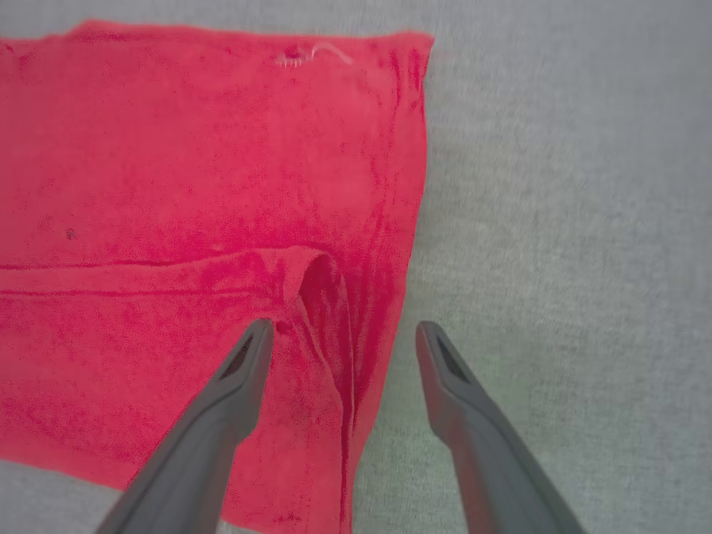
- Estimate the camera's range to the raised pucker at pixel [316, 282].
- ~14.7 centimetres.
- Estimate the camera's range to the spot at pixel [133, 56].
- ~17.5 centimetres.
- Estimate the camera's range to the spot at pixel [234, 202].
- ~16.0 centimetres.
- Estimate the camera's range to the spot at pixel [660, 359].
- ~14.9 centimetres.
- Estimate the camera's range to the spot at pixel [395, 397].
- ~14.6 centimetres.
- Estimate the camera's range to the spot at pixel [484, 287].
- ~15.5 centimetres.
